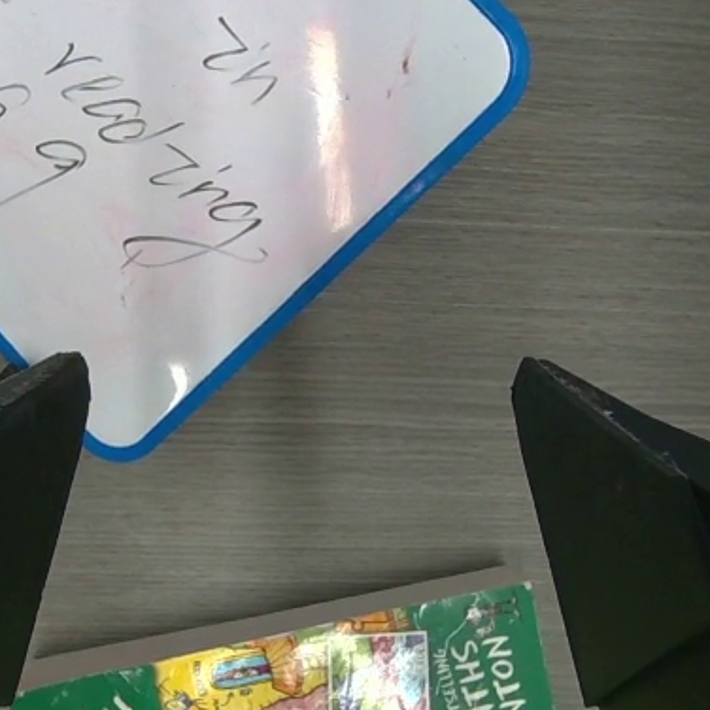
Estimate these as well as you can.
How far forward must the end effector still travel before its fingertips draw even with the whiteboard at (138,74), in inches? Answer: 5.2 inches
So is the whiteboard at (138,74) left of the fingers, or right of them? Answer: Left
